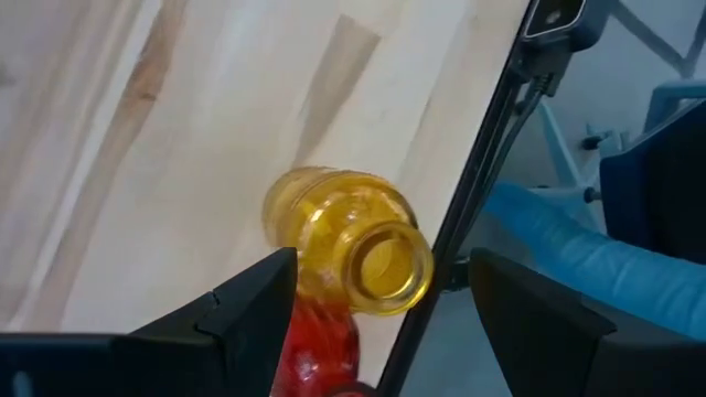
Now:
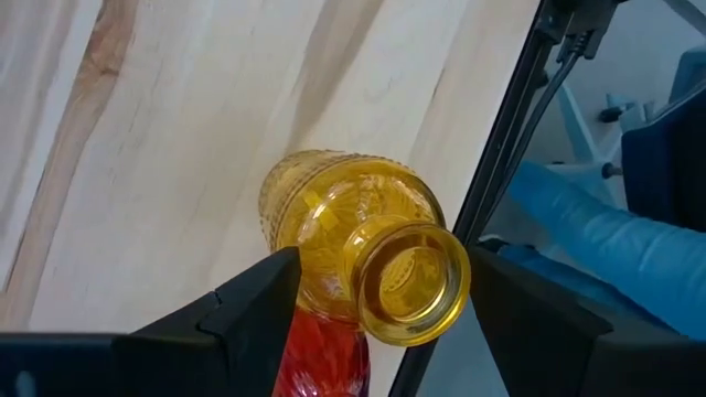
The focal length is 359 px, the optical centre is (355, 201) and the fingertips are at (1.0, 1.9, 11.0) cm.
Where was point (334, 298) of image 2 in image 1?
[329, 286]
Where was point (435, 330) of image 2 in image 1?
[408, 303]
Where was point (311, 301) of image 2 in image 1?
[310, 288]
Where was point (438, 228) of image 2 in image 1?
[409, 228]
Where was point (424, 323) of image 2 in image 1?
[399, 298]
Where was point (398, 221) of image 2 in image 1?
[377, 221]
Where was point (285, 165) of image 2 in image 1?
[287, 179]
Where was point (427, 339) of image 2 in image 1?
[402, 310]
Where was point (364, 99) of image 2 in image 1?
[359, 127]
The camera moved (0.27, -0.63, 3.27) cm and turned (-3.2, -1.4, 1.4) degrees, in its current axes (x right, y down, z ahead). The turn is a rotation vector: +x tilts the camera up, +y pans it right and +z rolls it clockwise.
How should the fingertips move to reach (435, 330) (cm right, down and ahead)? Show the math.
In image 1: (408, 303)
Lens distortion: small
With the camera's turn undone = (408, 303) rotated by (3.2, 1.4, -1.4) degrees = (418, 281)
Disparity in y = 281 - 330 = -49 px
Pixels from centre = 281 - 201 = 80 px
Depth = (focal length * move down - pixels from centre * move ahead) / disparity = (359 * (-0.63) - 80 * 3.27) / (-49) = (-226.17 - 261.6) / (-49) = -487.77 / (-49) = 10.0 cm
Right of the camera = (x - centre x) * depth / focal length = (435 - 355) * 10.0 / 359 = 2.2 cm
Down from the camera = (y - centre y) * depth / focal length = (330 - 201) * 10.0 / 359 = 3.6 cm
From the fingertips = (right, down, depth) - fingertips = (2.2, 3.6, 10.0) - (1.0, 1.9, 11.0) = (1.2, 1.7, -1.0) cm
Between the fingers? maybe
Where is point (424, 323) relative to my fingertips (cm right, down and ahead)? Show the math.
In image 1: (399, 298)
Lens distortion: small
With the camera's turn undone = (399, 298) rotated by (3.2, 1.4, -1.4) degrees = (409, 276)
Disparity in y = 276 - 323 = -47 px
Pixels from centre = 276 - 201 = 75 px
Depth = (focal length * move down - pixels from centre * move ahead) / disparity = (359 * (-0.63) - 75 * 3.27) / (-47) = (-226.17 - 245.25) / (-47) = -471.42 / (-47) = 10.0 cm
Right of the camera = (x - centre x) * depth / focal length = (424 - 355) * 10.0 / 359 = 1.9 cm
Down from the camera = (y - centre y) * depth / focal length = (323 - 201) * 10.0 / 359 = 3.4 cm
From the fingertips = (right, down, depth) - fingertips = (1.9, 3.4, 10.0) - (1.0, 1.9, 11.0) = (0.9, 1.5, -1.0) cm
Between the fingers? maybe
